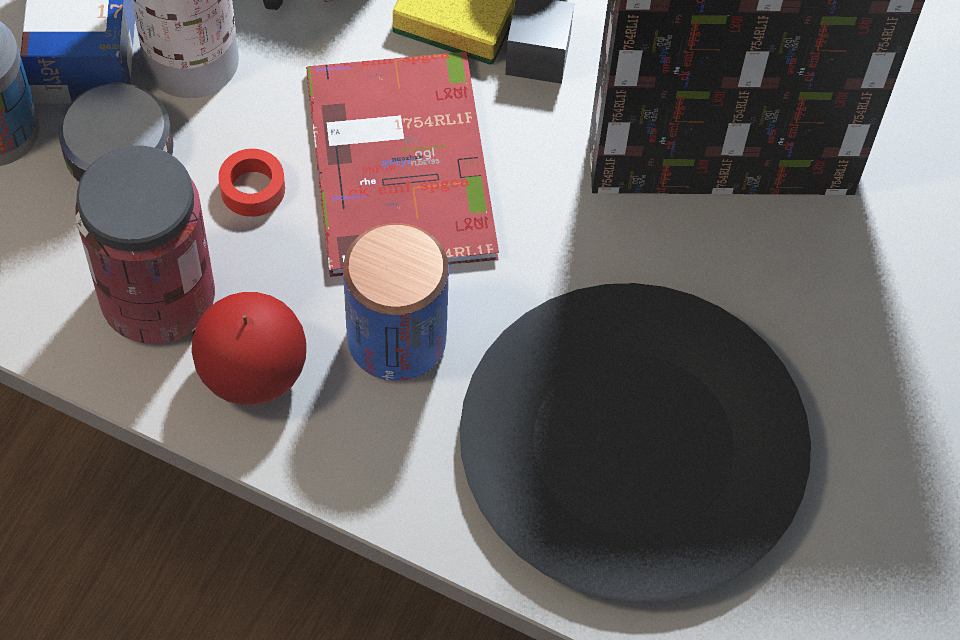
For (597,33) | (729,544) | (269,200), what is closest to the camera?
(729,544)

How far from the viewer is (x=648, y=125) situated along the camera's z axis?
58.58 inches

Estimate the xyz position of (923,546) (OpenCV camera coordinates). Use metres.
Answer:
(0.316, 0.161, 1.436)

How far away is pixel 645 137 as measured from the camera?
1.502 meters

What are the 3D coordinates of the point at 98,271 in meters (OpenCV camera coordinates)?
(-0.268, -0.034, 1.417)

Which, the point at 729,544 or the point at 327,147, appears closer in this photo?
the point at 729,544

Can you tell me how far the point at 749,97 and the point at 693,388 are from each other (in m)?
0.217

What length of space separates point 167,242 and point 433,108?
29.5 cm

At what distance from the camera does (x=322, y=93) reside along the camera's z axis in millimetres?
1594

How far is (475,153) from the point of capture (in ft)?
5.154

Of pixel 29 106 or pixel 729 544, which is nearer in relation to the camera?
pixel 729 544

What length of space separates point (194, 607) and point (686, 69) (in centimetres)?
110.9

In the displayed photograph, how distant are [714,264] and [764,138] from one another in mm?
106

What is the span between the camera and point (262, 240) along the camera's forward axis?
154.1 centimetres

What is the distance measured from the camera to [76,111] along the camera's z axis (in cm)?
155.0

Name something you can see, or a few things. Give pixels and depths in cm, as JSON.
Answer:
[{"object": "can", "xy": [111, 124], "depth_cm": 154.5}]

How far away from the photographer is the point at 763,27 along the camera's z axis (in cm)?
138.5

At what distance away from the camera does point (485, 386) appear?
1.470 m
